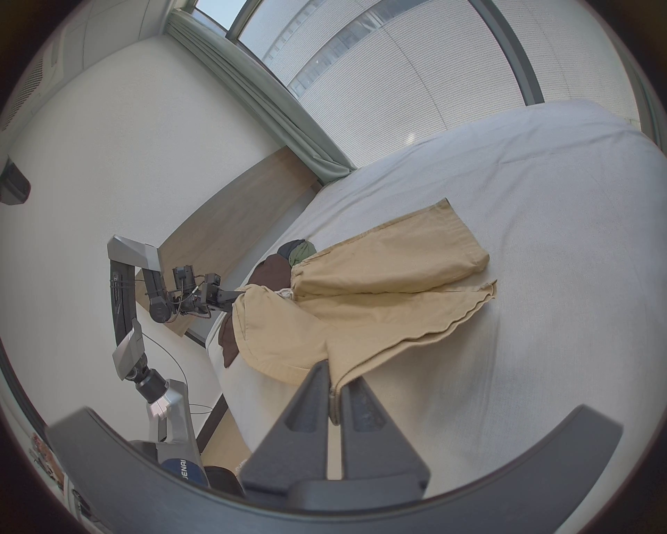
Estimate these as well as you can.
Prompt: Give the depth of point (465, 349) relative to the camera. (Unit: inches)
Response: 6.7 inches

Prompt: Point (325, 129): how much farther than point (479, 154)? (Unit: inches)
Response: 29.7 inches

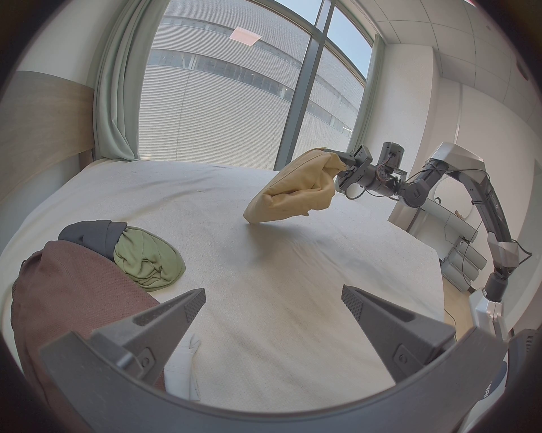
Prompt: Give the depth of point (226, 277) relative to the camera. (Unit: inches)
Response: 9.7 inches

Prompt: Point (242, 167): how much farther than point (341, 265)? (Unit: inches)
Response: 31.3 inches

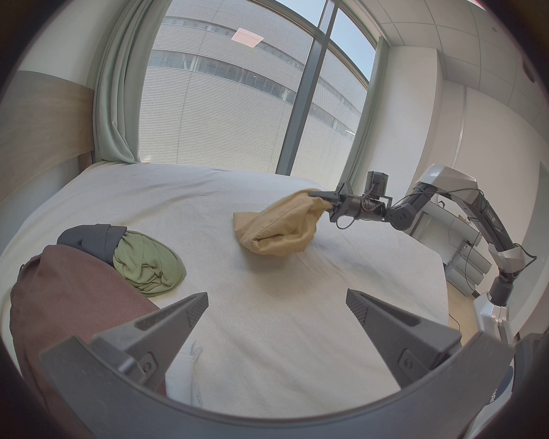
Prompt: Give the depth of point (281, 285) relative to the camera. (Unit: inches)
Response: 10.6 inches

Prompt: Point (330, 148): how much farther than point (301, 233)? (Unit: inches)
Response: 53.8 inches

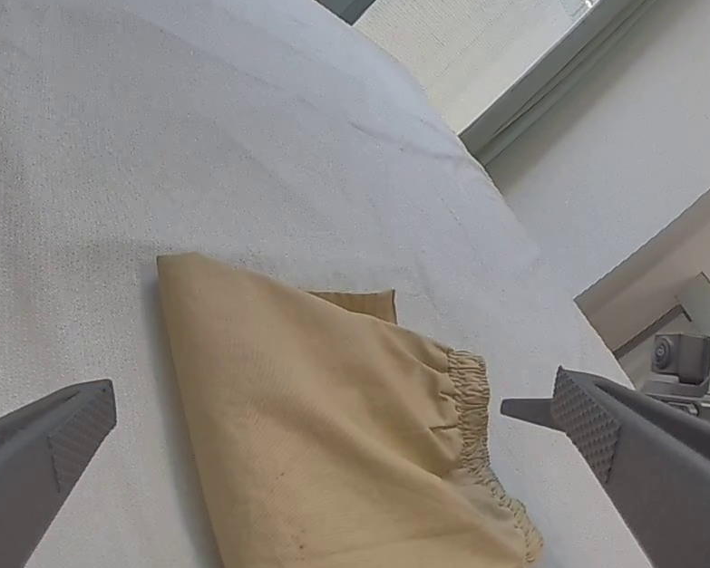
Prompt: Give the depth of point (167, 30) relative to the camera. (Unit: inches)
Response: 16.8 inches

